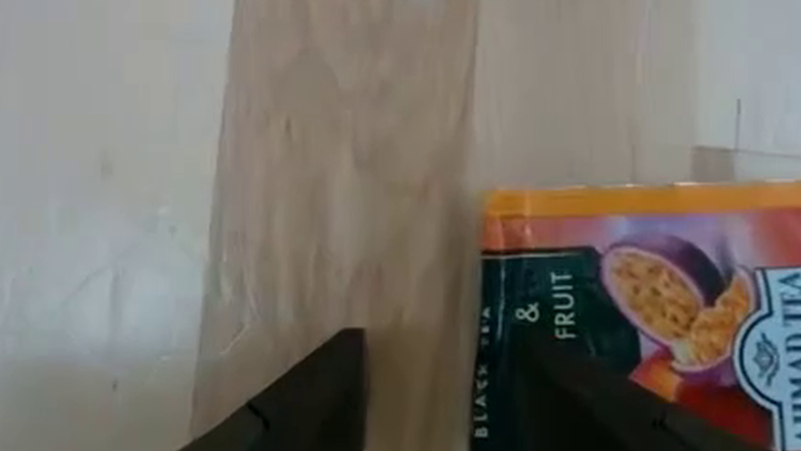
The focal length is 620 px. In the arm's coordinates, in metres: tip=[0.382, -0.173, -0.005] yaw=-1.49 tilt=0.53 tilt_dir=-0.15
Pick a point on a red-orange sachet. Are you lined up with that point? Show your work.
Red-orange sachet: pixel (668, 349)
Spot straight below the gripper: (443, 356)
Offset right in the image ≈ 0.040 m
Offset up in the image ≈ 0.002 m
Image right, in the arm's axes = (cos(yaw), sin(yaw)) = (cos(-1.49), sin(-1.49)) = (0.081, -0.997)
Image up, in the arm's axes = (-sin(yaw), cos(yaw)) = (0.997, 0.081)
Move = offset right × image right + offset up × image up = 0.040 × (0.081, -0.997) + 0.002 × (0.997, 0.081) = (0.005, -0.040) m
Goal = tip + move = (0.382, -0.173) + (0.005, -0.040) = (0.387, -0.213) m
Length of the move = √(0.005² + (-0.040)²) = 0.040 m
Lined up (within 0.02 m)? 0.040 ≥ 0.02, so no
